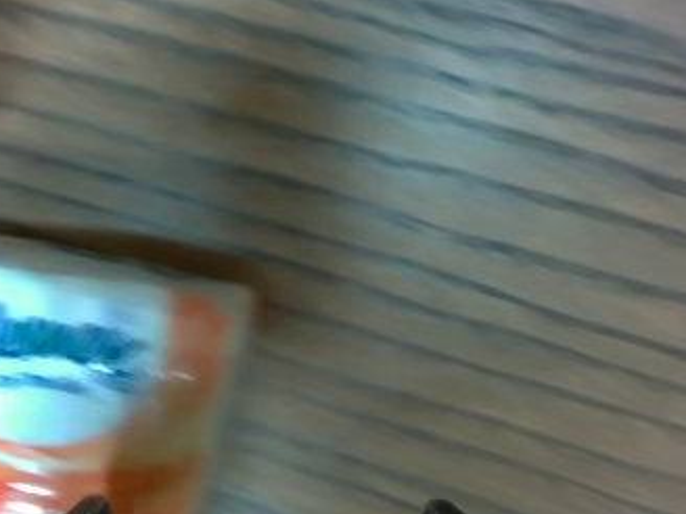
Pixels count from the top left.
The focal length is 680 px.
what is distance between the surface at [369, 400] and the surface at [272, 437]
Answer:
1.9 centimeters
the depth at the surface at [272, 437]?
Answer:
12.5 centimeters
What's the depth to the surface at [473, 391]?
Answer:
12.8 centimeters
